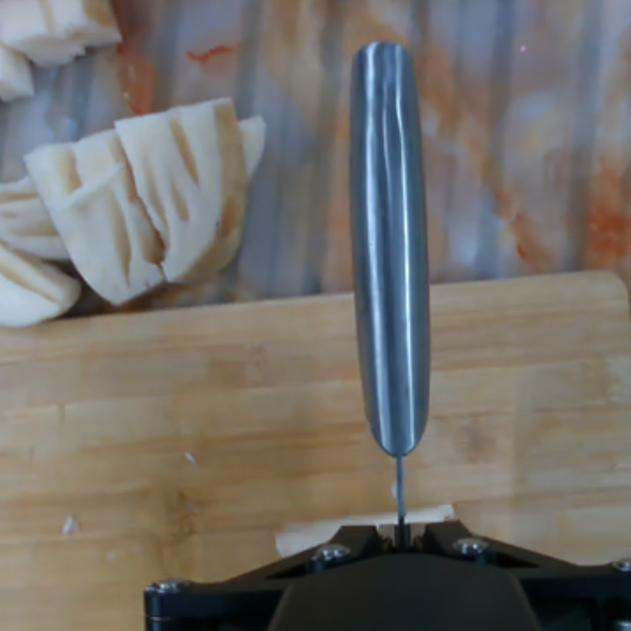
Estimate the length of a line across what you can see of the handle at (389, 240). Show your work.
Real span ≈ 8.6 cm
Edge pixels: (383, 42), (397, 456)
Span in the image = √((397 − 383)² + (456 − 42)²) = 414 px
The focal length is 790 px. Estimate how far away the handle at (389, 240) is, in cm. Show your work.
Depth = focal length × real span ÷ span in the image = 790 × 8.6 ÷ 414 = 16.4 cm
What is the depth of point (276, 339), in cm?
35.1
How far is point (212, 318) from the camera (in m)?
0.354
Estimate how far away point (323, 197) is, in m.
0.373
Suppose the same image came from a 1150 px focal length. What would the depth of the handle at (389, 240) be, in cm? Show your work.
Depth = focal length × real span ÷ span in the image = 1150 × 8.6 ÷ 414 = 23.9 cm
